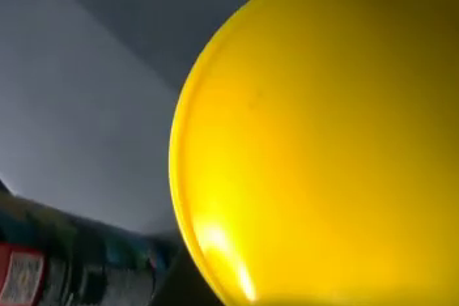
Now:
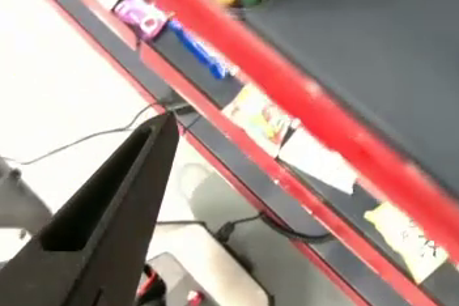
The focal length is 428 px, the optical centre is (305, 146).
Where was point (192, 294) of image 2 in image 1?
out of view
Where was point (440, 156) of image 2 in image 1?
out of view
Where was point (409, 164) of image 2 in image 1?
out of view
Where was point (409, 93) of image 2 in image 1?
out of view
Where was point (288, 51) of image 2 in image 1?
out of view
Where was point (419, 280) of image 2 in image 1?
out of view
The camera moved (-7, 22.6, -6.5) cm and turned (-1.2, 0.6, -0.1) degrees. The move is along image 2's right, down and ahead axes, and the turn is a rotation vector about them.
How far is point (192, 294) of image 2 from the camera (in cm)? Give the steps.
Same point in image 1: out of view, so can't triangulate
Depth by eye ≈ 97.1 cm
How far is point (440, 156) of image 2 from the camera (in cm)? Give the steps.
Same point in image 1: out of view, so can't triangulate
Depth by eye ≈ 29.0 cm
